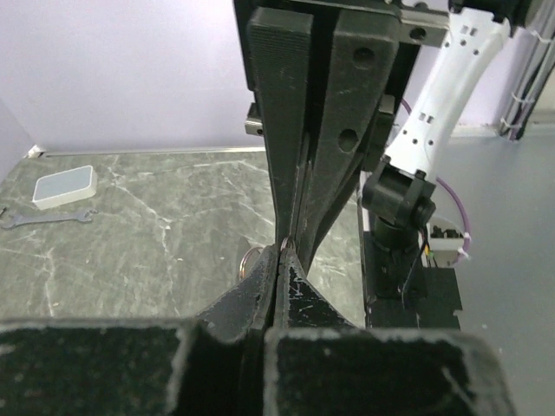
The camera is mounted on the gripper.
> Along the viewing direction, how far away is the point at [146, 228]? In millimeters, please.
Approximately 645 millimeters.
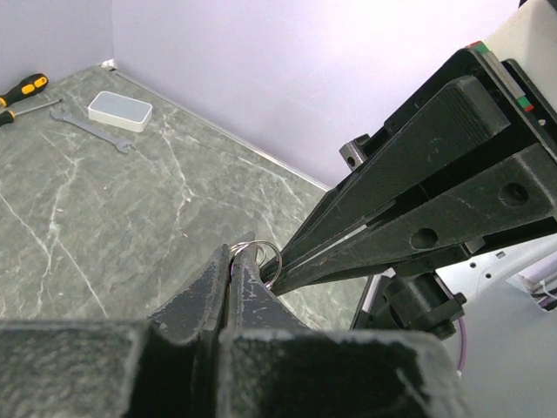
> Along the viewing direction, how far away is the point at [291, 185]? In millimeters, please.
Approximately 720 millimeters.
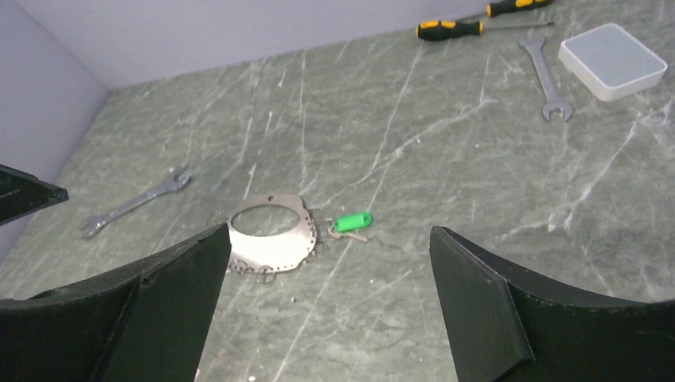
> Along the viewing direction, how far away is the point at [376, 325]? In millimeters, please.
Approximately 370 millimeters.
